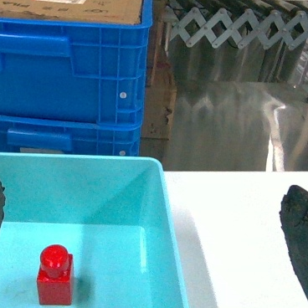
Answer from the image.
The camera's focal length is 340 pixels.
Q1. From the jaws, how far left or right is the light turquoise plastic bin seen at 170,241?
A1. right 3.7 cm

Q2. What's the approach-axis offset to the light turquoise plastic bin seen at 170,241 from the fingertips?
A2. 11.2 cm

Q3. In the wrist-mounted camera's frame, is an up or a down shift needed to point at the light turquoise plastic bin seen at 170,241?
A3. down

